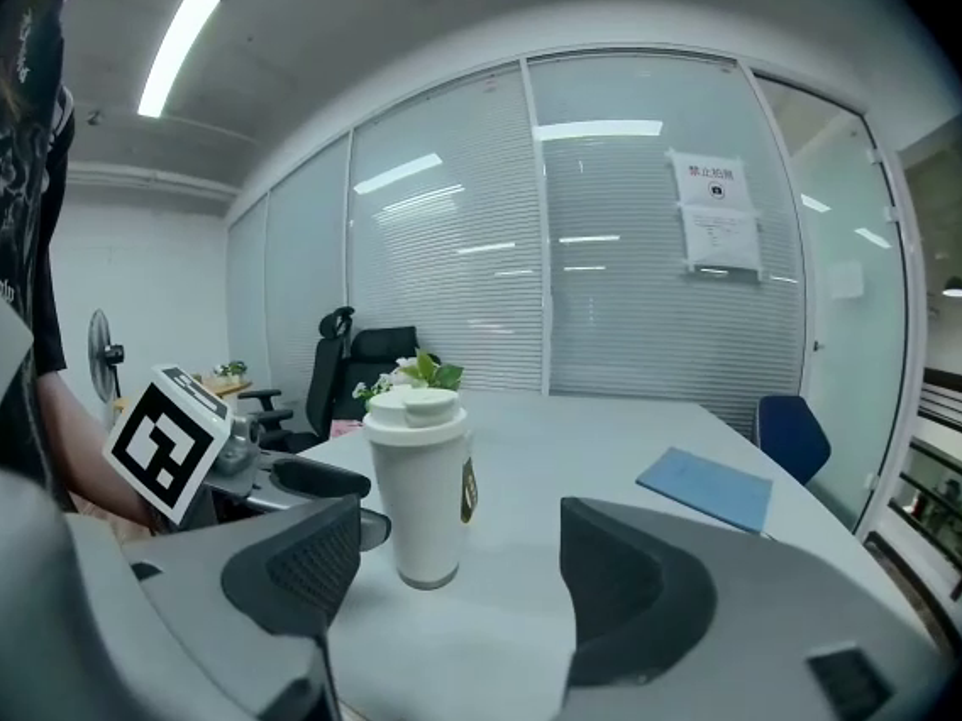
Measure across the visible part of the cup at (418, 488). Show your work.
True size: about 7.0 cm
Edges: (380, 488), (463, 488)
Size in pixels = 463 - 380 = 83 px
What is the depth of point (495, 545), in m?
0.275
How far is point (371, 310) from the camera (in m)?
1.345
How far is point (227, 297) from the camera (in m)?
2.357
